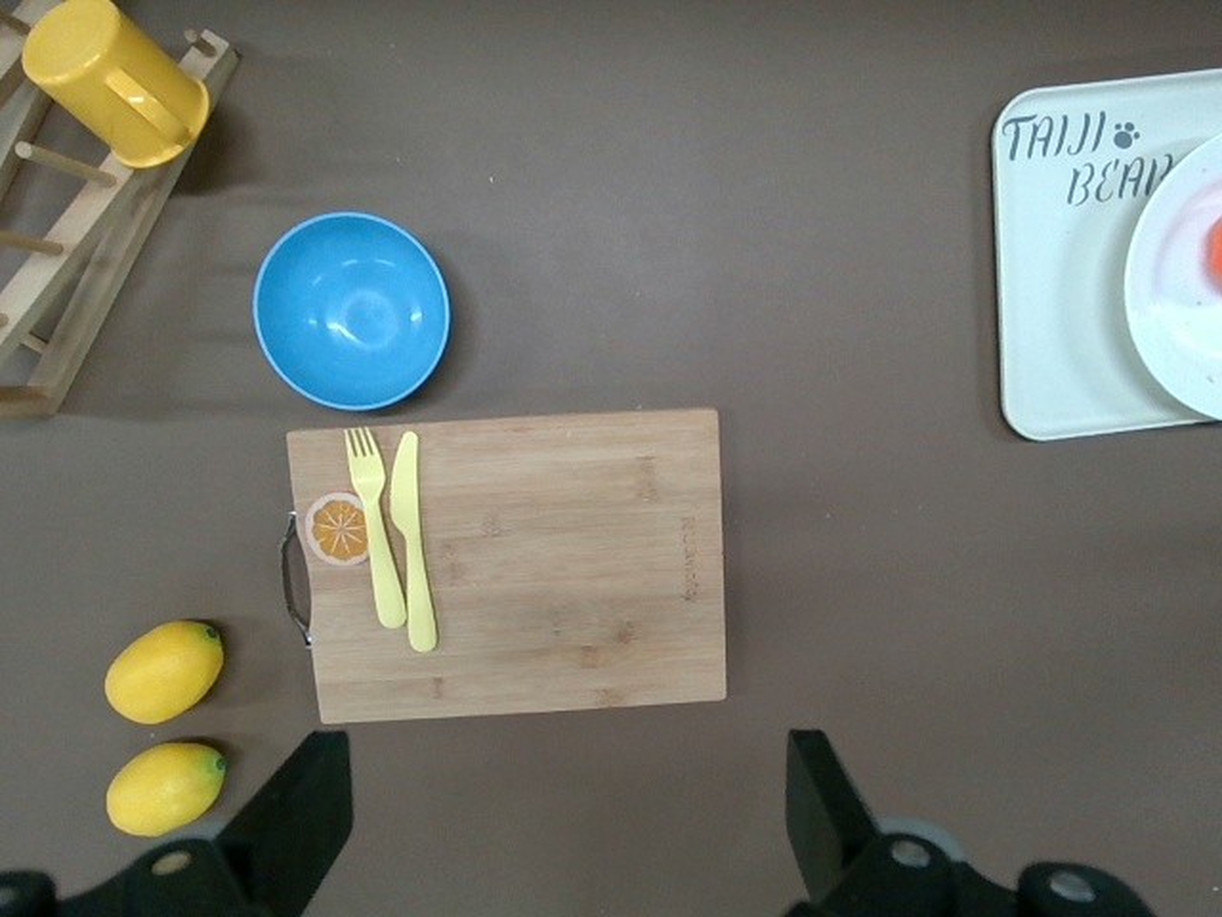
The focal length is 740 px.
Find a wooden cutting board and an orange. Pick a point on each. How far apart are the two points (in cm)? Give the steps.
Wooden cutting board: pixel (575, 524), depth ≈ 57.4 cm
Orange: pixel (337, 539), depth ≈ 56.7 cm
Offset in the image plane ≈ 18.3 cm
Depth offset = 57.4 - 56.7 = 0.7 cm
Total distance = sqrt(offset in the image plane^2 + depth offset^2) = sqrt(18.3^2 + 0.7^2) = 18.3 cm
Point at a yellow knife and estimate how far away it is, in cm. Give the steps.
Location: (405, 482)
Edge pixels: (401, 443), (421, 650)
Span in pixels = sqrt((421 - 401)^2 + (650 - 443)^2) = 208 px
True span ≈ 16.3 cm
Depth = focal length * true span / span in pixels = 740 * 16.3 / 208 = 58.0 cm
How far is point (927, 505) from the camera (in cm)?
59.7
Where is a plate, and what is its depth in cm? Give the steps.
Location: (1173, 291)
Edge pixels: (1173, 170), (1173, 396)
Span in pixels = 396 - 170 = 226 px
True span ≈ 17.3 cm
Depth = focal length * true span / span in pixels = 740 * 17.3 / 226 = 56.6 cm
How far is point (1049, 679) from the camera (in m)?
0.620
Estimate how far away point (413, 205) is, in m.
0.552
